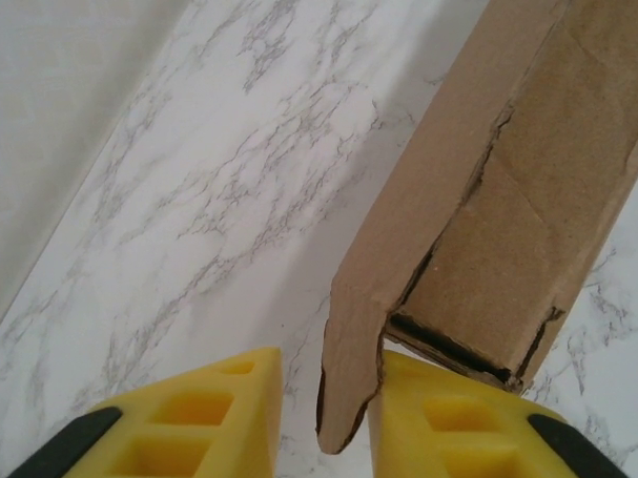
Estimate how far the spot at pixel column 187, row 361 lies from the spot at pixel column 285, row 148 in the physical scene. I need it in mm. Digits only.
192
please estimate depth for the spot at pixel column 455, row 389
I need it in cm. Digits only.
7.1
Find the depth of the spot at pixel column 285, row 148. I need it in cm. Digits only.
35.2
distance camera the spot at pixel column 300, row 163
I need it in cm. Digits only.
34.0
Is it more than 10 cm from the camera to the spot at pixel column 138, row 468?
no
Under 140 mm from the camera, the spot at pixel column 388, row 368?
yes
